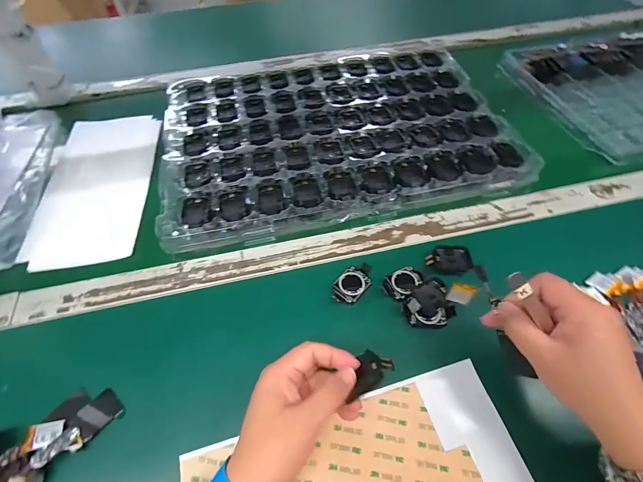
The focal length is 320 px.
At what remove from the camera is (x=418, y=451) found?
280mm

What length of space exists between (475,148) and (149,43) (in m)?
2.270

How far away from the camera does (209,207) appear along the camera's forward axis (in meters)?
0.399

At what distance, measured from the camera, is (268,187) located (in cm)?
42.0

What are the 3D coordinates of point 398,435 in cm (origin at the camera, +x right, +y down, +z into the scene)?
(6.8, 17.3, 28.6)

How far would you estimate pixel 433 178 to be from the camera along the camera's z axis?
41.8cm

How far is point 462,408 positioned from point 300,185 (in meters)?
0.301

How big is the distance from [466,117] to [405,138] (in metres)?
0.109

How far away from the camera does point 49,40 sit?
5.137ft

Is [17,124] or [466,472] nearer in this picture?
[466,472]

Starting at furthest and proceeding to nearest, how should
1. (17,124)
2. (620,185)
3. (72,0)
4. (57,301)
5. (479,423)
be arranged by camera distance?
(72,0)
(17,124)
(620,185)
(57,301)
(479,423)

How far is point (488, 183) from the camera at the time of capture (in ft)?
1.414

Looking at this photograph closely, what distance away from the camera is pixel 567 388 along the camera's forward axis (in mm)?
224

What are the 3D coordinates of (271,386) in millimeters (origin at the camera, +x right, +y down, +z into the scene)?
(-36, 107, 237)

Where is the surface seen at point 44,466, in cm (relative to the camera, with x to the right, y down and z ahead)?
(-23.1, 18.8, 26.9)

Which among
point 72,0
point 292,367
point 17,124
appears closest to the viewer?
point 292,367

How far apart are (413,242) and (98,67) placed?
221.8 centimetres

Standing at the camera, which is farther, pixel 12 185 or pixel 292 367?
pixel 12 185

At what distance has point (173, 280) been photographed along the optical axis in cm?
37.6

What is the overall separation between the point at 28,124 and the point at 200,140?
30.4cm

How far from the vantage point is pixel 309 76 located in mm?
556

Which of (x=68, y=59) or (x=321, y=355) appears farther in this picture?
(x=68, y=59)

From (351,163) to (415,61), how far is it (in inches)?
11.54
